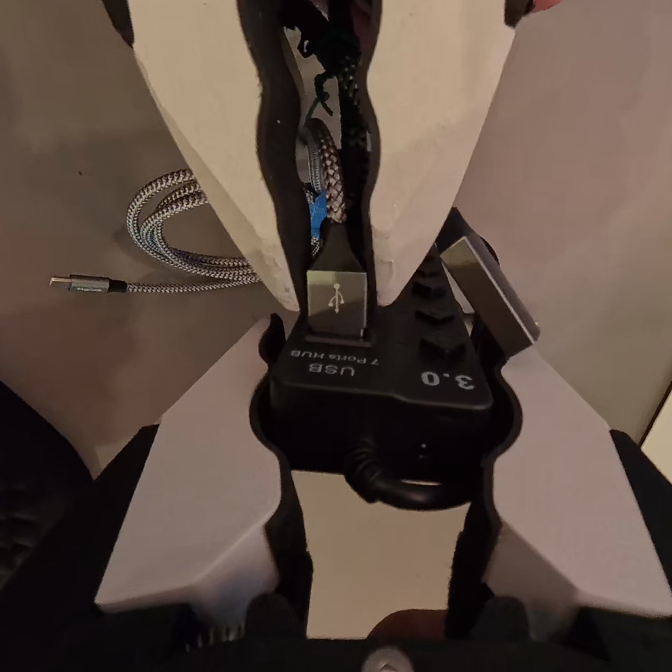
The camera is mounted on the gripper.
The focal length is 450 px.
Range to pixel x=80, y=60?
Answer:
approximately 24.4cm
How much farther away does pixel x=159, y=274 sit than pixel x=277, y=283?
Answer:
approximately 15.4cm
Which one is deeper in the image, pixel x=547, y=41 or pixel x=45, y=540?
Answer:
pixel x=547, y=41
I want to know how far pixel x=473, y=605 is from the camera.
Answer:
approximately 9.1cm
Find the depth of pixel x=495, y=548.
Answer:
approximately 6.6cm
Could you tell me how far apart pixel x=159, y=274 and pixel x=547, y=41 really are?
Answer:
approximately 23.7cm
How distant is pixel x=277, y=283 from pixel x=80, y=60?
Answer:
approximately 21.7cm
